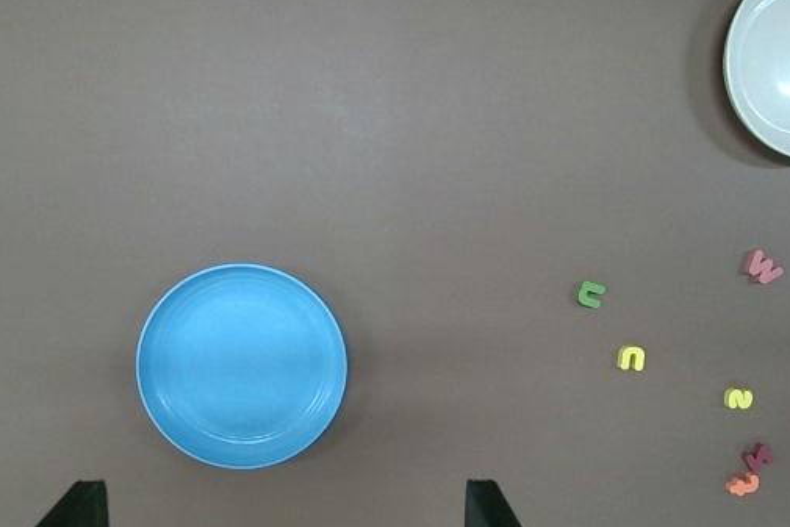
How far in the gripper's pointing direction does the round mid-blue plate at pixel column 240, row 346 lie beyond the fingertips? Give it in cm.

About 41.9 centimetres, forward only.

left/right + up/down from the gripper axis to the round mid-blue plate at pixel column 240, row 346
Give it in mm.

Shift 74 millimetres to the left and 55 millimetres down.

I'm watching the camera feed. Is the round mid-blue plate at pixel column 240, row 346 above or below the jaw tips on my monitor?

The round mid-blue plate at pixel column 240, row 346 appears above the jaw tips in the picture.

